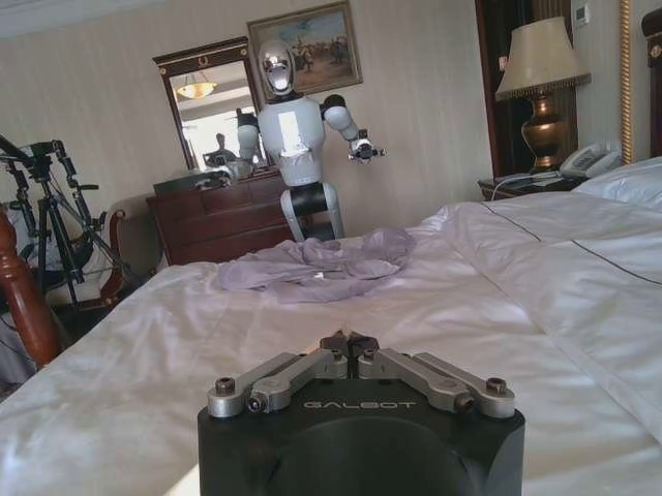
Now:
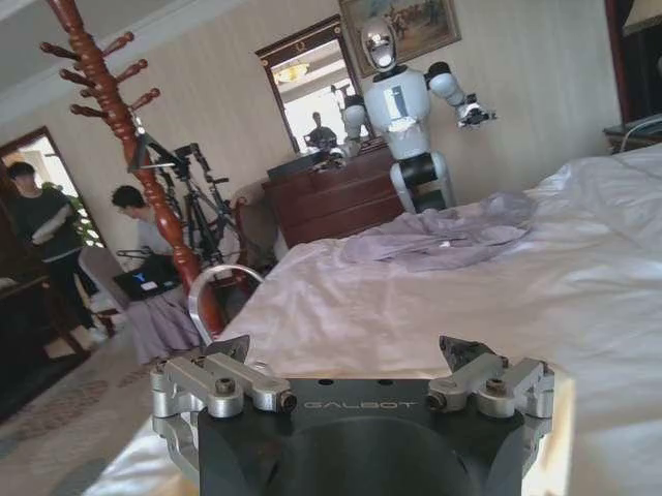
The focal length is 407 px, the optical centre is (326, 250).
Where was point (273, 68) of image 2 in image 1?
[172, 79]
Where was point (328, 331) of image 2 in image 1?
[171, 368]
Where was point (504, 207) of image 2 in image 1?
[383, 242]
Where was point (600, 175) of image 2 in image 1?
[471, 218]
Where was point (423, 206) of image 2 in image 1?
[311, 236]
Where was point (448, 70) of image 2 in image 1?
[343, 104]
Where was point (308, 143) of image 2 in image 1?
[207, 162]
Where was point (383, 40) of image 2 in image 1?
[280, 63]
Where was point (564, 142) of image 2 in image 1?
[447, 189]
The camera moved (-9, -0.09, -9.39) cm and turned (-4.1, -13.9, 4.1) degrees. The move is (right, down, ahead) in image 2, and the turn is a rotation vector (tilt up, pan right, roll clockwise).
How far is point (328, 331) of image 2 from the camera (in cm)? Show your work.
In image 1: (171, 368)
Lens distortion: small
With the camera's turn undone = (171, 368) rotated by (4.1, 13.9, -4.1) degrees = (285, 338)
Parallax in x = 285 - 328 = -43 px
Pixels from centre = 285 - 326 = -41 px
Depth = (focal length × move right - pixels from centre × move ahead) / parallax = (407 × (-9) - (-41) × (-9.39)) / (-43) = (-3663 - 384.99) / (-43) = -4047.99 / (-43) = 94.1 cm
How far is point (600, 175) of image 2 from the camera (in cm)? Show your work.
In image 1: (471, 218)
Lens distortion: small
With the camera's turn undone = (471, 218) rotated by (4.1, 13.9, -4.1) degrees = (593, 167)
Parallax in y = 167 - 175 = -8 px, too small to triangulate
Depth by eye ≈ 116.5 cm
